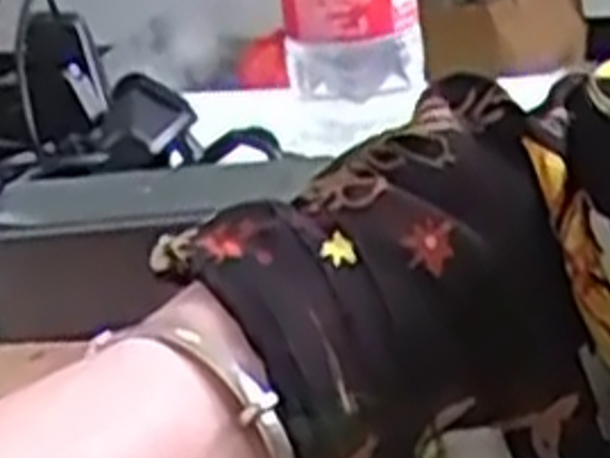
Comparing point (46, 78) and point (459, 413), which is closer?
point (459, 413)

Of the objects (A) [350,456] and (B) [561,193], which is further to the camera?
(B) [561,193]

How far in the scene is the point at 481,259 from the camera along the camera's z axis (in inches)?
11.93

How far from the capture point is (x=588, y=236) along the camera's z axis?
313 millimetres

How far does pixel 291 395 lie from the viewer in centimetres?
27.6

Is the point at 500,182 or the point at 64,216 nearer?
the point at 500,182

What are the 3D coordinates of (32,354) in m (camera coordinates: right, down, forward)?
(-0.096, 0.044, 0.529)

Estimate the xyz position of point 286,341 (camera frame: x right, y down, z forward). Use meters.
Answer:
(-0.003, 0.021, 0.282)

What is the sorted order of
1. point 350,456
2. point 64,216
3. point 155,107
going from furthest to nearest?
point 155,107 > point 64,216 > point 350,456

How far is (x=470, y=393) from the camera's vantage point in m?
0.296

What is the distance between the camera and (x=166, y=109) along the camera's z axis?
0.681m

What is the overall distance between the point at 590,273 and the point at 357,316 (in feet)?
0.182

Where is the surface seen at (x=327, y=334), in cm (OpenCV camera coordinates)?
(0.4, 2.0, 28.6)

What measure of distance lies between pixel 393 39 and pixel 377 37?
0.033 ft

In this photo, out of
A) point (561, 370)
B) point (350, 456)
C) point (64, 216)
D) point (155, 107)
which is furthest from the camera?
point (155, 107)

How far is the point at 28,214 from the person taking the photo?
21.24 inches

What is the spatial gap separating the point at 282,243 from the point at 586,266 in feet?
0.214

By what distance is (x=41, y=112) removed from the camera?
28.20 inches

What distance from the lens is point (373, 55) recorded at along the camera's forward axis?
2.283ft

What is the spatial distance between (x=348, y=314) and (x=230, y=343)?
0.078 feet

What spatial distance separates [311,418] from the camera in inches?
10.88

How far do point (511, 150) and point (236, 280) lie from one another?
2.71 inches

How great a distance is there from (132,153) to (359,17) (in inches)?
4.98
